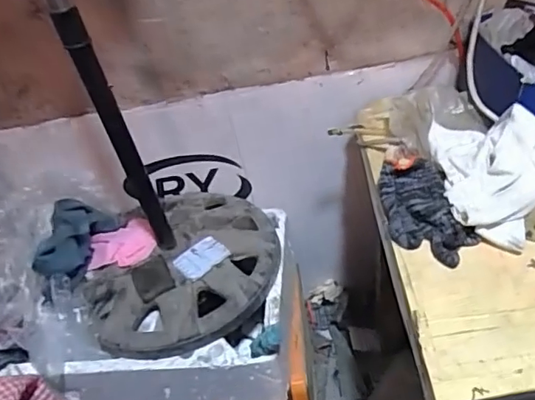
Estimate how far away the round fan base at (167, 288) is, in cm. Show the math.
Opposite edges: (84, 283), (273, 282)
Actual size: about 27.0 cm
Apparent size = sqrt((273 - 84)^2 + (283 - 282)^2) = 189 px
Focal length: about 540 px
Depth = focal length * actual size / apparent size = 540 * 27.0 / 189 = 77.1 cm
